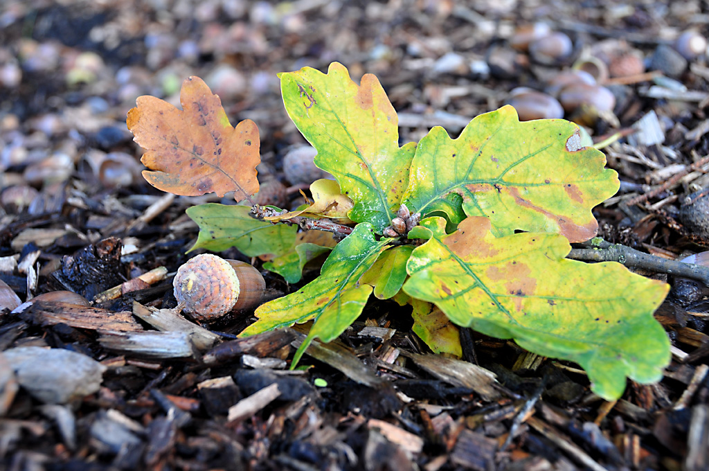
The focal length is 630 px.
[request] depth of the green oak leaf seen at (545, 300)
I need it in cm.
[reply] 14.6 centimetres
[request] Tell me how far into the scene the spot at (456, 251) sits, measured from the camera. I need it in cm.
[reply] 15.6 centimetres
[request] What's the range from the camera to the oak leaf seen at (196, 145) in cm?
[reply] 16.7 centimetres
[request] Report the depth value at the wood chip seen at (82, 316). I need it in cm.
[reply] 16.5 centimetres
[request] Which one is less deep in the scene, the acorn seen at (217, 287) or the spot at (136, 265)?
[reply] The acorn seen at (217, 287)
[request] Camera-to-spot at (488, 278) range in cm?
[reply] 15.1 centimetres
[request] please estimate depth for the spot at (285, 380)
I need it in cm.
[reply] 14.9 centimetres
